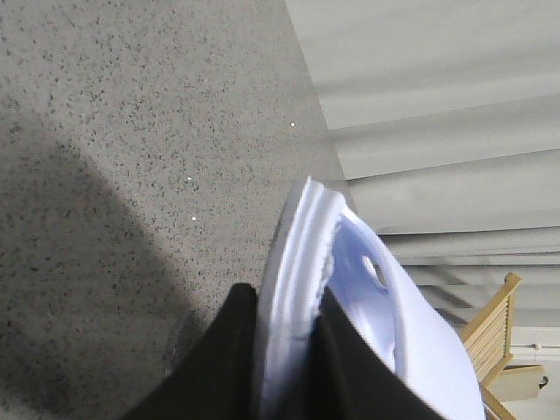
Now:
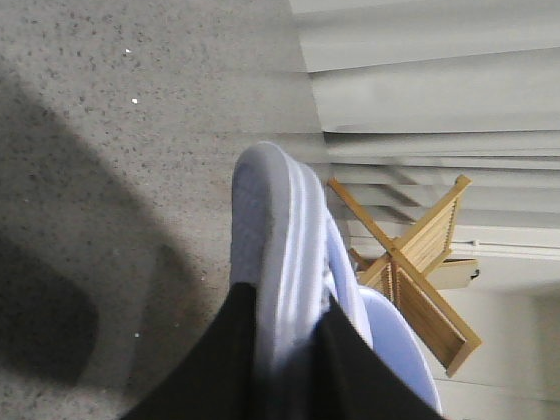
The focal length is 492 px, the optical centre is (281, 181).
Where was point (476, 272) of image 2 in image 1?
[544, 380]
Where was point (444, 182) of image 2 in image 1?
[495, 281]
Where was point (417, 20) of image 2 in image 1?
[445, 129]
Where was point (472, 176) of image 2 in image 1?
[523, 274]
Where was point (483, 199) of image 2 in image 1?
[539, 298]
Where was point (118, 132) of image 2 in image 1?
[180, 245]
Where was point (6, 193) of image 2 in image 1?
[95, 300]
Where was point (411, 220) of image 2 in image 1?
[465, 322]
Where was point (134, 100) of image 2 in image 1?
[193, 218]
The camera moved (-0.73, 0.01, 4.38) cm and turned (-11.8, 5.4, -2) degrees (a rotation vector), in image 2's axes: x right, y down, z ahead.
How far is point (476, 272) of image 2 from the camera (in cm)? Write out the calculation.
In image 1: (544, 380)
Lens distortion: small
With the camera's turn undone = (544, 380) rotated by (11.8, -5.4, 2) degrees = (469, 271)
Shift in x = 469 - 476 = -7 px, too small to triangulate
Depth by eye ≈ 158.5 cm
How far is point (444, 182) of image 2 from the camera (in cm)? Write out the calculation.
In image 1: (495, 281)
Lens distortion: small
With the camera's turn undone = (495, 281) rotated by (11.8, -5.4, 2) degrees = (436, 183)
Shift in x = 436 - 444 = -8 px, too small to triangulate
Depth by eye ≈ 109.6 cm
